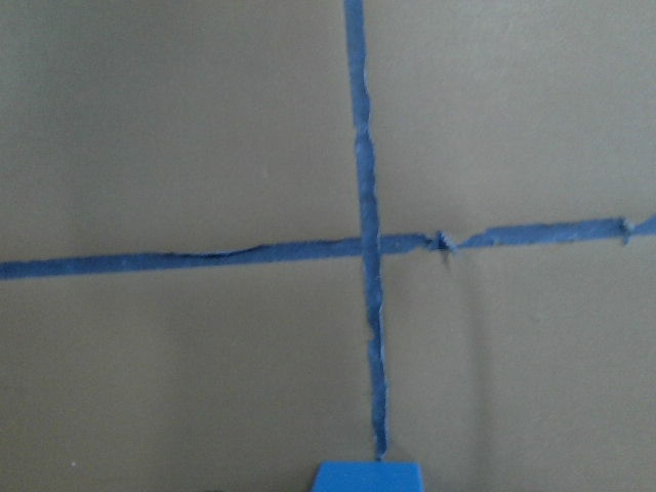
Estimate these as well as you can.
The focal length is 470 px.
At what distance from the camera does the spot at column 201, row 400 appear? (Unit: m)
It's 0.249 metres away.
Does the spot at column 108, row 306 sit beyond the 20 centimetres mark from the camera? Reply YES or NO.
YES.
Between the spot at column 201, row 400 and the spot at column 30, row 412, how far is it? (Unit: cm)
Around 9.7 centimetres.
